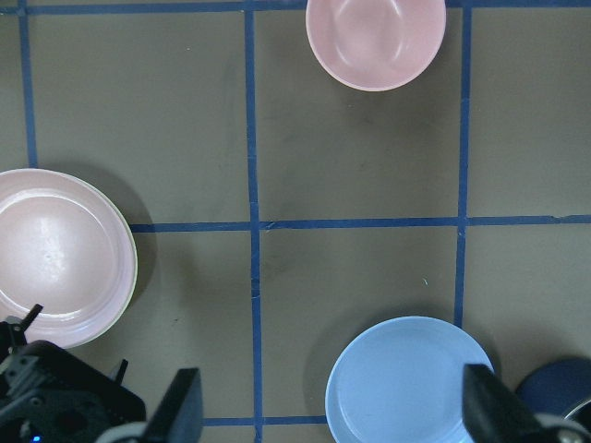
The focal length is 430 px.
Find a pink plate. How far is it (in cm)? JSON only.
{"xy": [68, 258], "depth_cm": 48.7}
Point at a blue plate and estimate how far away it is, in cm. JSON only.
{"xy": [394, 382], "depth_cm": 51.3}
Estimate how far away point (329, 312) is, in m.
0.506
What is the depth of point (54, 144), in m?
0.476
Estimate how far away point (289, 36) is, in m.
0.469
